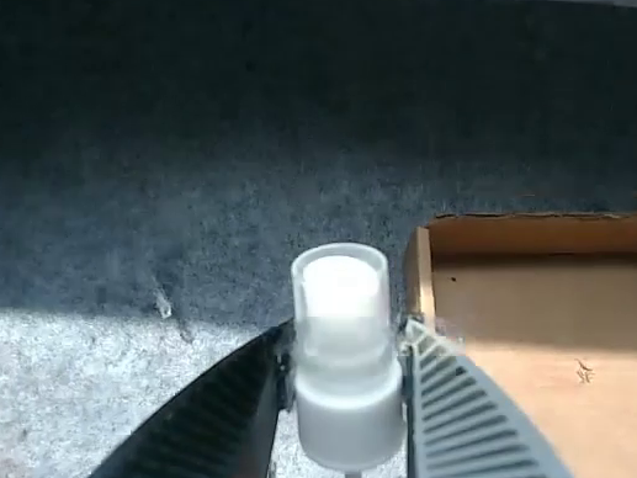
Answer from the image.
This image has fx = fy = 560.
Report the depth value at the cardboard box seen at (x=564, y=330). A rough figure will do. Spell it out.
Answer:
Ten inches
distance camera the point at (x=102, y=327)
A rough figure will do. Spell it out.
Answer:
Ten inches
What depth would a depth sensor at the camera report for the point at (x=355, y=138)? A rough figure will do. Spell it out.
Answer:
Eleven inches
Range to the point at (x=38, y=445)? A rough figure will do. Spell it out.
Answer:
Ten inches
